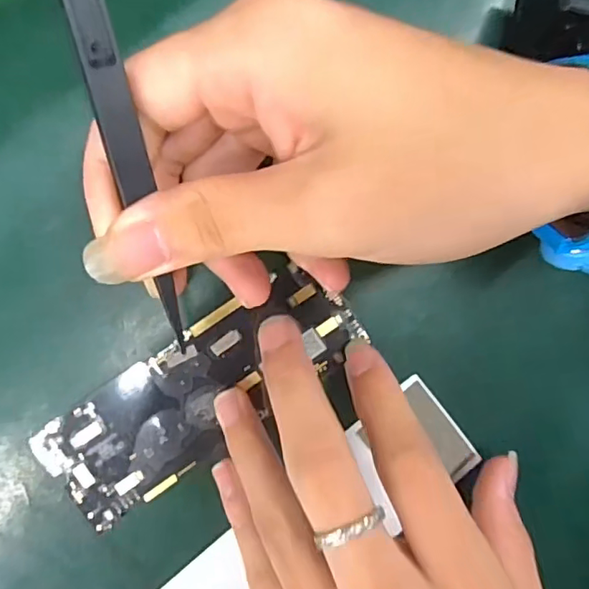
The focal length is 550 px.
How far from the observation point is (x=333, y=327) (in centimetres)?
21.4

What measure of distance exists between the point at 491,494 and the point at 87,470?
5.86 inches

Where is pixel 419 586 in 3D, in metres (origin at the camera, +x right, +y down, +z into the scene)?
(0.035, 0.082, 0.154)

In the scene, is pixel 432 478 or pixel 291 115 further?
pixel 432 478

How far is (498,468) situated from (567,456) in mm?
54

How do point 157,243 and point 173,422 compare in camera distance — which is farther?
point 173,422

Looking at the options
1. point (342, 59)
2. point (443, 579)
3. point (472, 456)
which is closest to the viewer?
point (342, 59)

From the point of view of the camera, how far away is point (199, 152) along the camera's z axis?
0.171 m

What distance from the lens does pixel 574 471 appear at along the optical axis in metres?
0.239

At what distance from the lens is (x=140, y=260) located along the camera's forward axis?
5.77 inches

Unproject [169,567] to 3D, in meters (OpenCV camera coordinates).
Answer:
(-0.047, 0.104, 0.209)

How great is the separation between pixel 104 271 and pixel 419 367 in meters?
0.132

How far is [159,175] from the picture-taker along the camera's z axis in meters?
0.168

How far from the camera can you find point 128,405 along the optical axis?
0.675ft

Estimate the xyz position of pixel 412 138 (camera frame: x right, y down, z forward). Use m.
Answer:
(0.028, -0.037, 0.131)

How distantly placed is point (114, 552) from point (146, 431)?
48 mm

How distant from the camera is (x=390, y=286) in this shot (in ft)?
0.712

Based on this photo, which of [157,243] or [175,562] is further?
[175,562]

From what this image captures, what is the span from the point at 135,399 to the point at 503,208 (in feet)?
0.475

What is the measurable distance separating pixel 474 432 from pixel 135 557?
0.467ft

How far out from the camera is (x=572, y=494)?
0.239 m

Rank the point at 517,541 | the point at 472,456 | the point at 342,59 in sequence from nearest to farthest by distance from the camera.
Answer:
the point at 342,59
the point at 517,541
the point at 472,456

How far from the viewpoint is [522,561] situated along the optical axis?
0.626 ft
